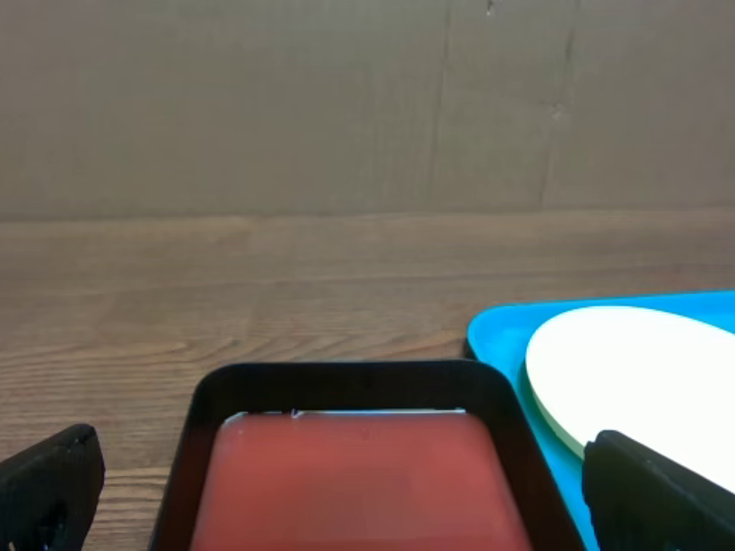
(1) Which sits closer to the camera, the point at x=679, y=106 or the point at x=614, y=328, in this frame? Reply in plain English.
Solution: The point at x=614, y=328 sits closer.
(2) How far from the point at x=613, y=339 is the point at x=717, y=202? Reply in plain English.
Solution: My estimate is 405 mm.
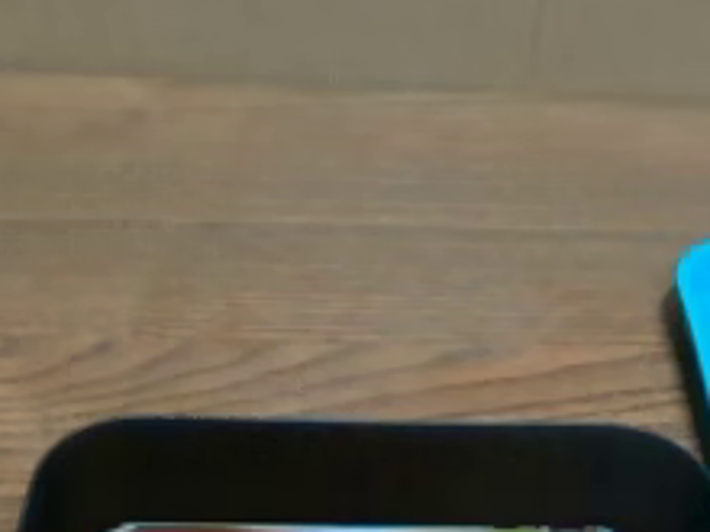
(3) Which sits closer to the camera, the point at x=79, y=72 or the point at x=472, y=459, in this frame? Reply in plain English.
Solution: The point at x=472, y=459 sits closer.
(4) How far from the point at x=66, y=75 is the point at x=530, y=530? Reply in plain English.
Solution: My estimate is 388 mm.
